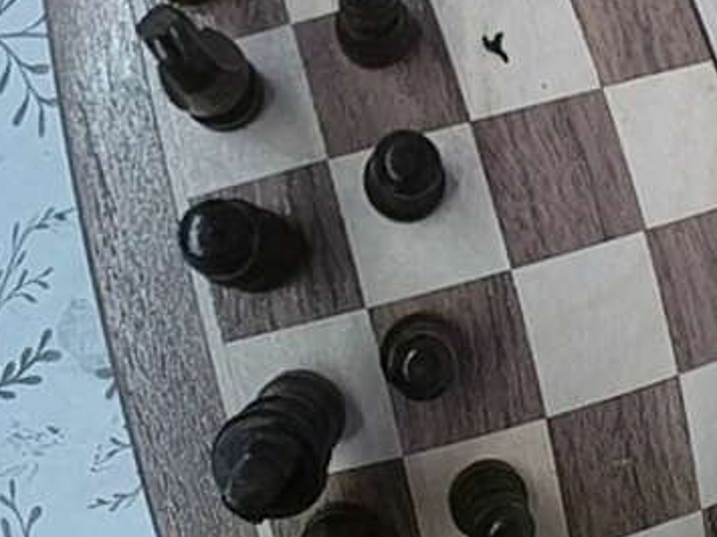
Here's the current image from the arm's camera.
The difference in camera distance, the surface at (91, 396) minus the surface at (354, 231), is 0.026 m.
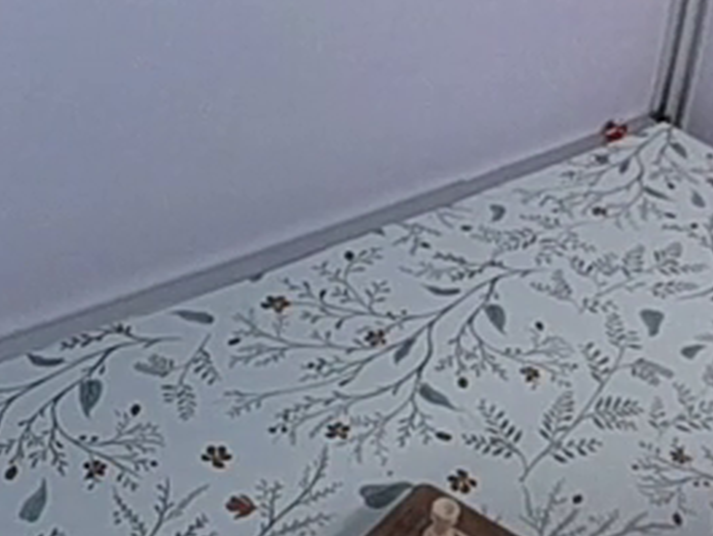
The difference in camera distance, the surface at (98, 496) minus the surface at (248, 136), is -0.158 m.
